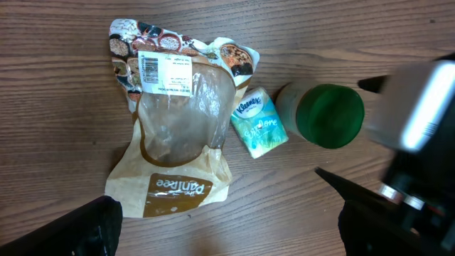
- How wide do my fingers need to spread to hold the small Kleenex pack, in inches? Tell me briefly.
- Around 2.0 in across.
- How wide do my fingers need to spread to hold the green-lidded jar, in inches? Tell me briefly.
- Around 2.4 in across.
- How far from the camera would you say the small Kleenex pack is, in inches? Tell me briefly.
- Roughly 10.8 in.
